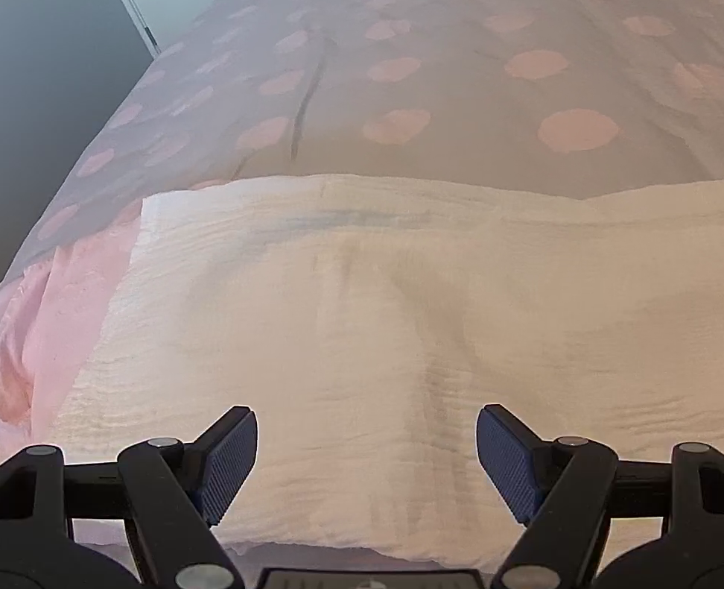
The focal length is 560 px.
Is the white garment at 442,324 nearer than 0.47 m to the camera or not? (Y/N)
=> Y.
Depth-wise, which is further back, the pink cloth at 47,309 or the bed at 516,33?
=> The bed.
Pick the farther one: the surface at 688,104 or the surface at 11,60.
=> The surface at 11,60.
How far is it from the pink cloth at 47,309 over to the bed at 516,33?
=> Roughly 0.605 m.
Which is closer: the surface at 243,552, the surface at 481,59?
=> The surface at 243,552.
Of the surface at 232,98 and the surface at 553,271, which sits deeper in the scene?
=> The surface at 232,98.
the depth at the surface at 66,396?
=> Roughly 0.321 m.
